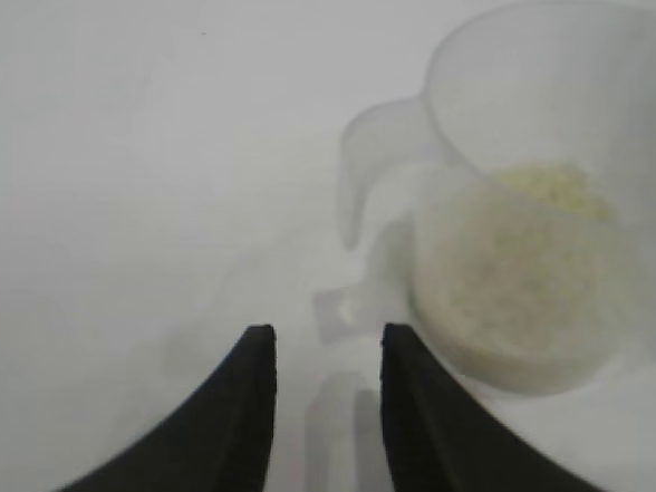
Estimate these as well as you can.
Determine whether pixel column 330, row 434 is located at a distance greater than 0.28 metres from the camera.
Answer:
No
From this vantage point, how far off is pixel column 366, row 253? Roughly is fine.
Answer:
Roughly 0.21 metres
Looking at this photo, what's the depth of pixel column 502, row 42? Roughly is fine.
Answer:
Roughly 0.24 metres
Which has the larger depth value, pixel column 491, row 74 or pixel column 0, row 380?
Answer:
Pixel column 491, row 74
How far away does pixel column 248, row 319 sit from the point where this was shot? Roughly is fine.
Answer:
Roughly 0.19 metres
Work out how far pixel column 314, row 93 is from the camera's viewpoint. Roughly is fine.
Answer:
Roughly 0.26 metres
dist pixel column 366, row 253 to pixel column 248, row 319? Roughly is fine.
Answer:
Roughly 0.05 metres
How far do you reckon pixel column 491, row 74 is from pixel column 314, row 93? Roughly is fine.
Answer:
Roughly 0.08 metres
